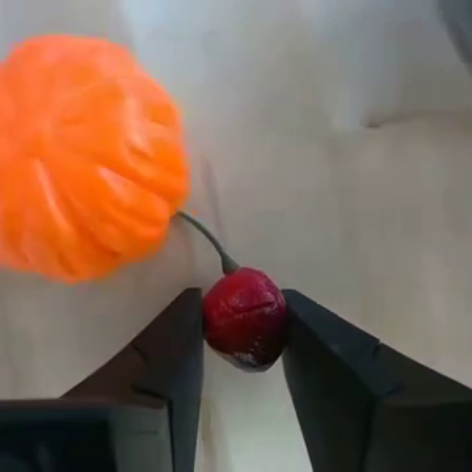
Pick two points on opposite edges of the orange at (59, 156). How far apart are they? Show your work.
Real size ≈ 4.9 cm
Edges: (2, 60), (124, 264)
Apparent size = sqrt((124 - 2)^2 + (264 - 60)^2) = 238 px
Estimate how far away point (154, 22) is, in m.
0.116
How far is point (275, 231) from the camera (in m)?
0.114
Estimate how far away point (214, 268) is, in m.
0.113
